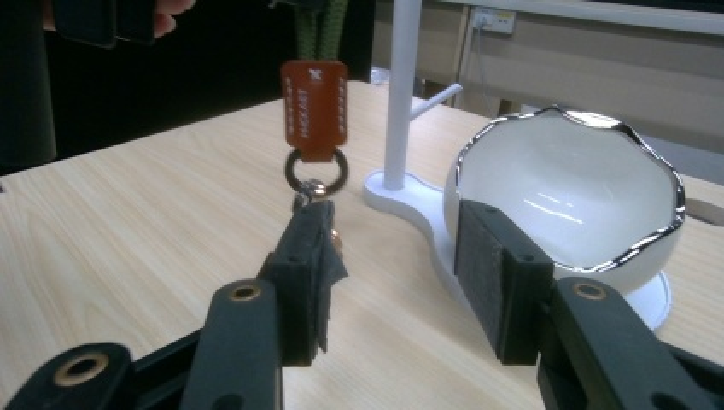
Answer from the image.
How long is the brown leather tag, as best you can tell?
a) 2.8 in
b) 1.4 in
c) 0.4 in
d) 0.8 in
b
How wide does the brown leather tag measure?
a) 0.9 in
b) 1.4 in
a
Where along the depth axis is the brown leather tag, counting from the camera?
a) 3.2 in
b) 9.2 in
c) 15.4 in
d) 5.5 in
d
